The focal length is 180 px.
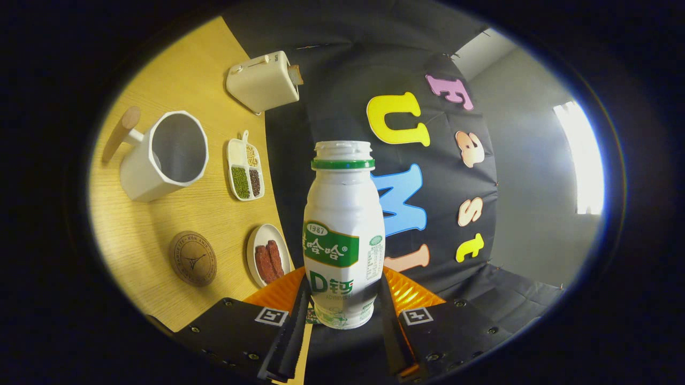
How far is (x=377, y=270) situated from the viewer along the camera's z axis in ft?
0.364

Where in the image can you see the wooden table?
[160, 96]

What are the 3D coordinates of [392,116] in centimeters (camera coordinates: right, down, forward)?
(23.6, -49.6, 81.0)

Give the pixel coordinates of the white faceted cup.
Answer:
(163, 155)

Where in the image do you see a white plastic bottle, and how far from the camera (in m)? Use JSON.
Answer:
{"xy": [342, 235], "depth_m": 0.092}

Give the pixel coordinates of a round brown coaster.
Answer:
[193,258]

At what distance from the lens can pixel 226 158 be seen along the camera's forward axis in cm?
38.9

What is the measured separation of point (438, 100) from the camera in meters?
0.833

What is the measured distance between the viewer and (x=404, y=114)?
816 mm

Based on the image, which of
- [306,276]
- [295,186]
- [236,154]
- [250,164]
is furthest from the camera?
[295,186]

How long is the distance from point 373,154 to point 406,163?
0.177 metres

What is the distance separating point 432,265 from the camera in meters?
0.917

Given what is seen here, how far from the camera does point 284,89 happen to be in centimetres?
48.3

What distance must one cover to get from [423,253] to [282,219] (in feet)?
2.601

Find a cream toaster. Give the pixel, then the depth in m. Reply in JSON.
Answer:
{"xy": [263, 81], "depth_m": 0.381}

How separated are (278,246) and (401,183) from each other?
0.646 meters

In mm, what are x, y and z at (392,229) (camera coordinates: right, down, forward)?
(228, 176, 862)

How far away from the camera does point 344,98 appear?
773mm

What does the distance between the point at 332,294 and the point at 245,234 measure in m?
0.401

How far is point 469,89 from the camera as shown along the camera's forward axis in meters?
0.846

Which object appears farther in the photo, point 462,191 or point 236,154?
point 462,191

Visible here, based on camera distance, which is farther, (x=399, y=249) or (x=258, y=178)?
(x=399, y=249)
